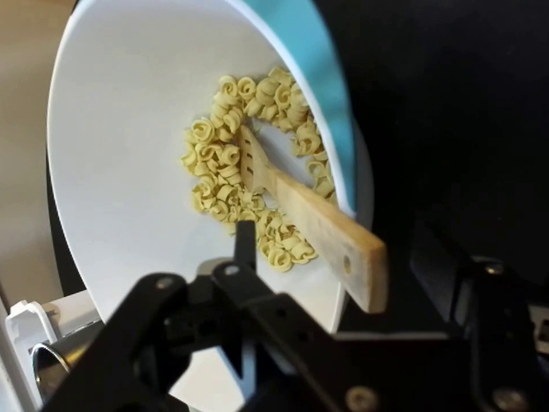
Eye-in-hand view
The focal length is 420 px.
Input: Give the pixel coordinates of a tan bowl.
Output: I don't see a tan bowl.
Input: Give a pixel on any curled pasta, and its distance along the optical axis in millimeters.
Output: (213, 157), 417 millimetres
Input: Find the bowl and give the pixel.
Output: (132, 126)
